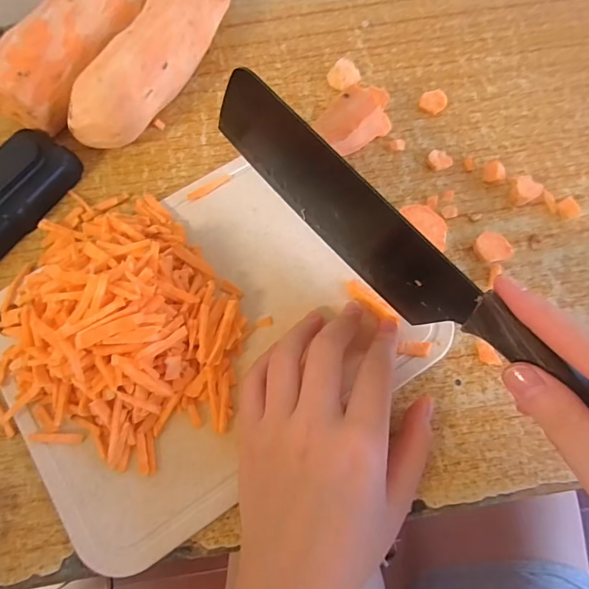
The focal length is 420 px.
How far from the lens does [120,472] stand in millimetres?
213

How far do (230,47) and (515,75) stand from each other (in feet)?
0.663

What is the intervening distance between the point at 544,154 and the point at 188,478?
0.302 meters

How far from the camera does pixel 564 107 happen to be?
30.8cm

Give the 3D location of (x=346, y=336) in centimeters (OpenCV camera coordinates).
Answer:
(2.7, 2.2, 22.6)

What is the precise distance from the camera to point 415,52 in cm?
31.5

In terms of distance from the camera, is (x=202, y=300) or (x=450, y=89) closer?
(x=202, y=300)

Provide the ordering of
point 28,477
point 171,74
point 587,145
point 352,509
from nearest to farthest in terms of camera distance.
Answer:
point 352,509, point 28,477, point 171,74, point 587,145

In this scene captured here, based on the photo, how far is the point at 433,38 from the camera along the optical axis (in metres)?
0.321

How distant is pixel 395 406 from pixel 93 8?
29.4 centimetres

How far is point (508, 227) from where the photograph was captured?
11.05 inches

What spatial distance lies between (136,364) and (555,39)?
361 mm

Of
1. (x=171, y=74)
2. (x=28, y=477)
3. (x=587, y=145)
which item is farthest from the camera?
(x=587, y=145)

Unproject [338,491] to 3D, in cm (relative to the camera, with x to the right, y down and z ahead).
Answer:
(1.8, 8.4, 18.1)

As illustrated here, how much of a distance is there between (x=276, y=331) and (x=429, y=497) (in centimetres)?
12.0

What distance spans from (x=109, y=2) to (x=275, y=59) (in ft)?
0.370

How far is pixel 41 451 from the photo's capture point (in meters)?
0.213

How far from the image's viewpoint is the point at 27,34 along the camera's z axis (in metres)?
0.232

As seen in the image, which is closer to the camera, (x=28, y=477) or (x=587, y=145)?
(x=28, y=477)

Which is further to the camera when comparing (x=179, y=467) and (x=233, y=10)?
(x=233, y=10)

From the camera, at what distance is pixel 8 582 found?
0.628ft

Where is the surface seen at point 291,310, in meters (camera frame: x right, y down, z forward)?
(-0.003, 0.010, 0.253)

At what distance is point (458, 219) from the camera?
0.282 metres
